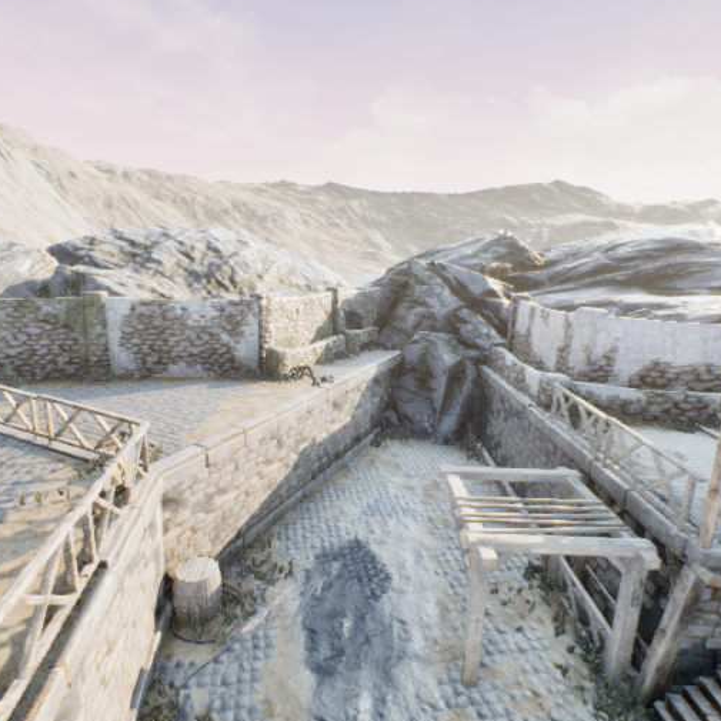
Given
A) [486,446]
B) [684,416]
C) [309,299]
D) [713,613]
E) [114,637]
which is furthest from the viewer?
[309,299]

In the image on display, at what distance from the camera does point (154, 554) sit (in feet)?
30.2

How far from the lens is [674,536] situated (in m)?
8.21

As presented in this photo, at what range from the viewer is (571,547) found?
8.05m

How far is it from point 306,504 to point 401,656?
6.35 meters

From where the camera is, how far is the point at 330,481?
54.2 ft

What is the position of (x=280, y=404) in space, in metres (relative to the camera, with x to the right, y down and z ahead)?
(-2.51, 1.39, 14.10)

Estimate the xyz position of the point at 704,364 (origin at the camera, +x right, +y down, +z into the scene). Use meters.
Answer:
(10.31, 0.14, 14.11)

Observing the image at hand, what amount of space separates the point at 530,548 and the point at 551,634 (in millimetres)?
3517

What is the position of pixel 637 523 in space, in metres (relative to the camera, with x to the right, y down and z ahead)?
(5.66, 3.35, 9.53)

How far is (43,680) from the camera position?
4.81 meters

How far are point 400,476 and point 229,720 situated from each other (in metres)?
10.3

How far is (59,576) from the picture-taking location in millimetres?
6405

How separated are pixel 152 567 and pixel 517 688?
24.4ft

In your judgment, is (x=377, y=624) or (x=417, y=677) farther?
(x=377, y=624)

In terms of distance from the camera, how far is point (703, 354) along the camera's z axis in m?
14.1

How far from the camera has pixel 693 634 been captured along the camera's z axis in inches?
318

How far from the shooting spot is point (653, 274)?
25.8 meters

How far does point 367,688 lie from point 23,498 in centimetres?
729

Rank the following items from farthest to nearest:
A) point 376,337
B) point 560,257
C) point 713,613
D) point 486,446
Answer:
point 560,257 > point 376,337 > point 486,446 > point 713,613

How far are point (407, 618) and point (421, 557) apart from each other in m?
2.32

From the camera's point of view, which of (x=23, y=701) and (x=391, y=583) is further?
(x=391, y=583)
